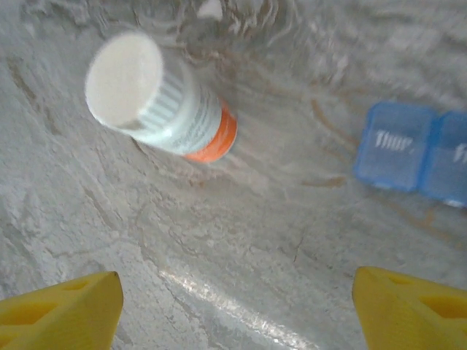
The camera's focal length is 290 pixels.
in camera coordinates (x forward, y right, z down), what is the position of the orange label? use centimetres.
(17.0, -0.8, -1.9)

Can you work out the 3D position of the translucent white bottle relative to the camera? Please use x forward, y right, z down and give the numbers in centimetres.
(11.2, -3.6, -3.3)

